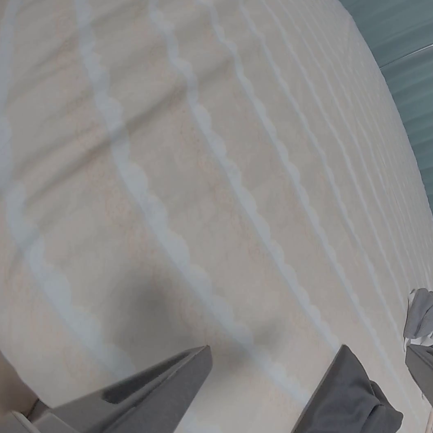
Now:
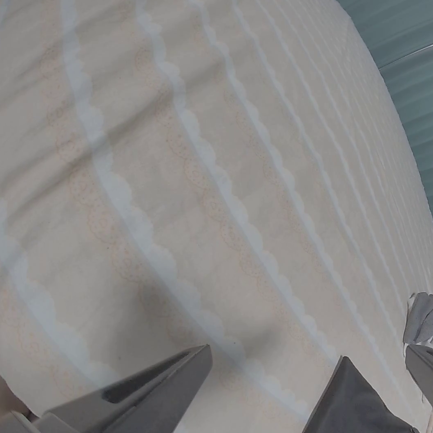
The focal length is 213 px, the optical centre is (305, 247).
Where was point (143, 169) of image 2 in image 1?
[158, 158]
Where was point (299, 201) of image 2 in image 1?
[304, 194]
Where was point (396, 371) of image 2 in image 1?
[396, 365]
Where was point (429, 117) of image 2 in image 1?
[429, 117]
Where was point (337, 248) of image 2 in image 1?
[340, 241]
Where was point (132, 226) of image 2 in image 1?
[148, 212]
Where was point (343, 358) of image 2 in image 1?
[343, 346]
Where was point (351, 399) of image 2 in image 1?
[350, 386]
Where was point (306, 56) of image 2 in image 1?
[310, 55]
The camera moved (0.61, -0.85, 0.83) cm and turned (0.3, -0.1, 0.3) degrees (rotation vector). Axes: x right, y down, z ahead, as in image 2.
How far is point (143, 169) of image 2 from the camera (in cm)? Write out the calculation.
In image 1: (158, 158)
Lens distortion: too large to triangulate
Depth ≈ 11.7 cm
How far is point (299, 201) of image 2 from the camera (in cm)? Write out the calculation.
In image 1: (304, 194)
Lens distortion: small
Corrected for the turn = (304, 194) rotated by (-0.3, 0.1, -0.3) degrees = (304, 195)
Shift in y = 195 - 201 = -6 px, too small to triangulate
Depth ≈ 24.0 cm
